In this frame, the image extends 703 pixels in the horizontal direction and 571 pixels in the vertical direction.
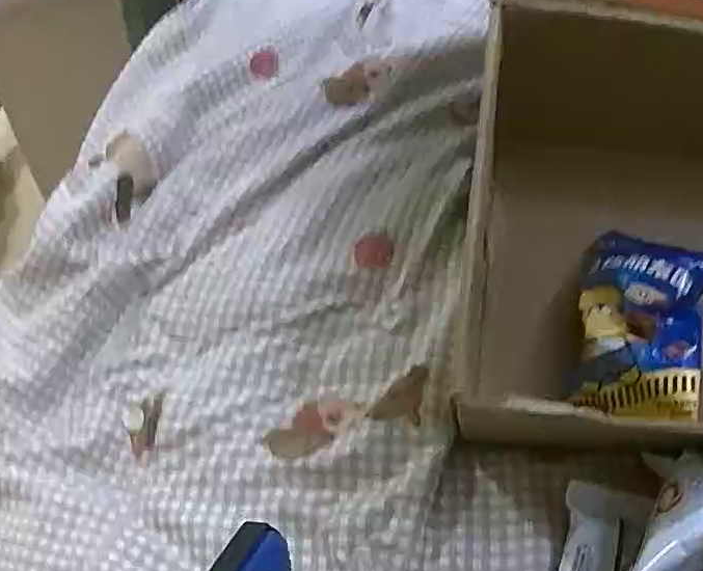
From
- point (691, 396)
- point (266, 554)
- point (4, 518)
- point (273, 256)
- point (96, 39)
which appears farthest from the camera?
point (96, 39)

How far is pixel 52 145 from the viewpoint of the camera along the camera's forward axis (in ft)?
2.853

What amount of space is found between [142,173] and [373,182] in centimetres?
14.8

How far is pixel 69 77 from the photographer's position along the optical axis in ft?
2.490

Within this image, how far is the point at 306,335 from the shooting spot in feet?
1.083

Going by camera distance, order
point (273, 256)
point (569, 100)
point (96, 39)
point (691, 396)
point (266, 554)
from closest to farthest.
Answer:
1. point (266, 554)
2. point (691, 396)
3. point (569, 100)
4. point (273, 256)
5. point (96, 39)

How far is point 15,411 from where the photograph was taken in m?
0.309

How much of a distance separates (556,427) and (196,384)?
0.599ft

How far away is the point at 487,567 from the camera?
0.771 feet

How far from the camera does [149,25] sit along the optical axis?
18.96 inches

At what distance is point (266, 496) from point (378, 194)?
0.196 metres

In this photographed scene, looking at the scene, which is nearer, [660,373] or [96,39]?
[660,373]

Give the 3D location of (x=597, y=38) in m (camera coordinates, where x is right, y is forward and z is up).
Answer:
(0.108, 0.269, 0.119)

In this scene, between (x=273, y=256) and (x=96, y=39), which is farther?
(x=96, y=39)

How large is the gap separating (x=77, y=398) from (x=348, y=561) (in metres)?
0.174

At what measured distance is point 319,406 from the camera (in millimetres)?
300

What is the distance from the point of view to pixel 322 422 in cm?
29.2

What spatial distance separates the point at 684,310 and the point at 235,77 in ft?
1.089

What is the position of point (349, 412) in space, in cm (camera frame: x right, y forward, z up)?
(-0.2, 29.4, -5.8)

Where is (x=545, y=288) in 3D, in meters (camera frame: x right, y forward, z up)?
(0.099, 0.316, -0.001)

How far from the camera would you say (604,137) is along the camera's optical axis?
0.336 m

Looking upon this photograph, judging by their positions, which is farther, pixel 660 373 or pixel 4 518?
pixel 4 518

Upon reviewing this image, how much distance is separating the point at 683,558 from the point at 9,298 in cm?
37.5
